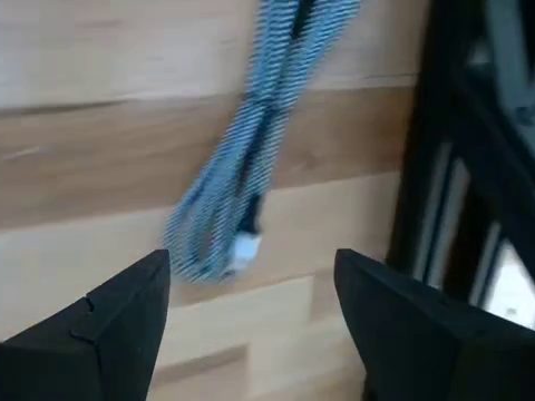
Work out where to send the fingers, relative to themselves, to reach the black frame rail located at 485,167.
[1] right by 11.0 cm / up by 1.2 cm / forward by 6.4 cm
[2] left by 11.0 cm / up by 1.2 cm / forward by 6.4 cm
[1]
